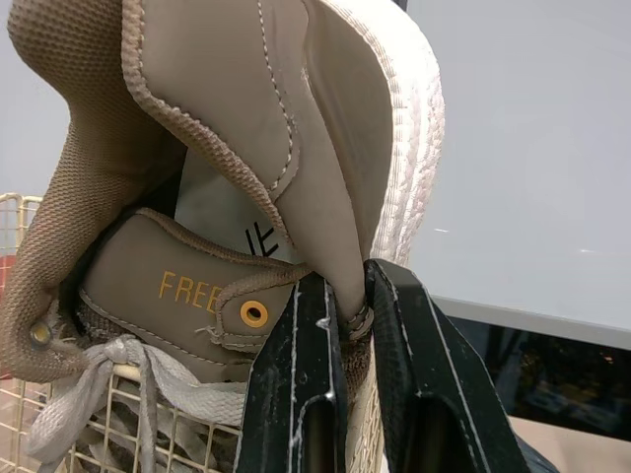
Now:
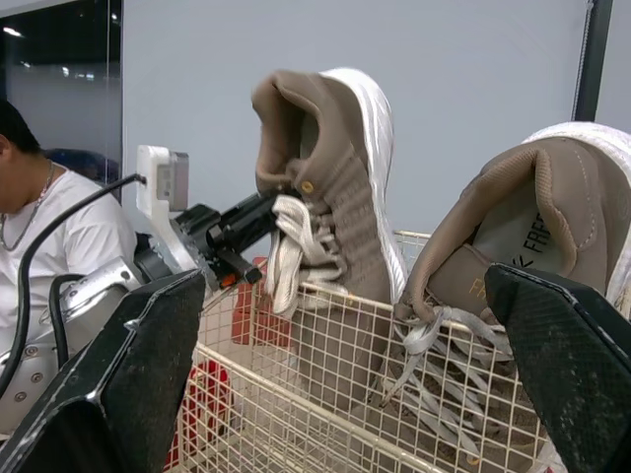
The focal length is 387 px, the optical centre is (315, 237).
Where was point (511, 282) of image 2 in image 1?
on the gripper
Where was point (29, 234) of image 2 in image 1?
out of view
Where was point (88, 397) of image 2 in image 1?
on the gripper
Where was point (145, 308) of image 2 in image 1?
on the gripper
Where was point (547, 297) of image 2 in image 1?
on the gripper
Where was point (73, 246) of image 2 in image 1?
out of view
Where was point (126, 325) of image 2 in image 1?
on the gripper
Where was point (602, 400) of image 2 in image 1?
on the gripper
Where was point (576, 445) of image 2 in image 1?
on the gripper
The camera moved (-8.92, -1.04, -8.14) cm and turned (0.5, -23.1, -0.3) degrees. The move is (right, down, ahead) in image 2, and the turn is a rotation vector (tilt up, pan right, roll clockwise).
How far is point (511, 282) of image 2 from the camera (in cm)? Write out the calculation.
Same point in image 1: it moves with the camera, so can't triangulate
Estimated depth ≈ 9.1 cm
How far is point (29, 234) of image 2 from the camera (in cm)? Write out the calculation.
Same point in image 1: out of view, so can't triangulate
Estimated depth ≈ 89.6 cm
